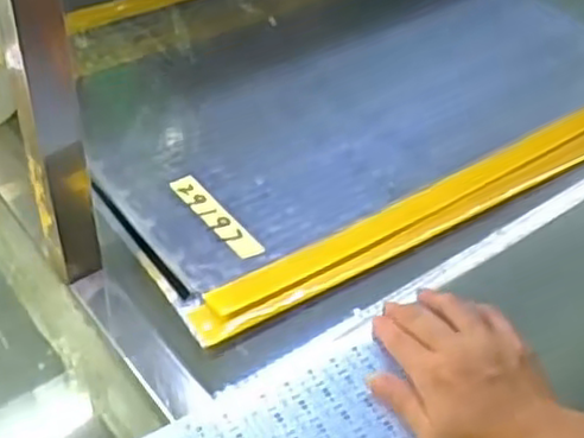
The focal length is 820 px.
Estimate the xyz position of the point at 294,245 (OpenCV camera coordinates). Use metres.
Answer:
(0.002, 0.020, 0.623)

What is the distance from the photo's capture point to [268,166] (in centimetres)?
70.3

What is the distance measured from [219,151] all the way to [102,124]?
0.106 m

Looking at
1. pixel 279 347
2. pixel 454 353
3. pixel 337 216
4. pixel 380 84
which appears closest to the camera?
pixel 454 353

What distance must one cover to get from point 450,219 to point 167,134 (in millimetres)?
254

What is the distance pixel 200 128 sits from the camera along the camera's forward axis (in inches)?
28.82

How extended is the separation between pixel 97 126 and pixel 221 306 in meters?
0.232

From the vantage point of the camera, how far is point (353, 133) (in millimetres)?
746

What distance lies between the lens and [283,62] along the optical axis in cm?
83.0

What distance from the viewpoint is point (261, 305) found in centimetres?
58.1

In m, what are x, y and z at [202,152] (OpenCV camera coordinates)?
(-0.077, -0.057, 0.707)

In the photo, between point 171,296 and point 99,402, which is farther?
point 171,296

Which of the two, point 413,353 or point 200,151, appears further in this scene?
point 200,151

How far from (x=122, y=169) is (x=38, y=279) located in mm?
129

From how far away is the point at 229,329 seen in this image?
1.856ft

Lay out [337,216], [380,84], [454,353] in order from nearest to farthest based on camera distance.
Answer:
[454,353] < [337,216] < [380,84]

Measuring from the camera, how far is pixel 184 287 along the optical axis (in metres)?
0.589

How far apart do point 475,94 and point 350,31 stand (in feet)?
0.531

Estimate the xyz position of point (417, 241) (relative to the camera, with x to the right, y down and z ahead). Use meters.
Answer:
(0.097, 0.018, 0.640)

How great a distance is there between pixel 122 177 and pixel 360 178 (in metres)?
0.196

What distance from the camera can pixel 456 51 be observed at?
0.851 meters

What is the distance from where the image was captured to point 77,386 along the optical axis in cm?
53.2

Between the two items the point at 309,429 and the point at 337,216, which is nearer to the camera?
the point at 309,429
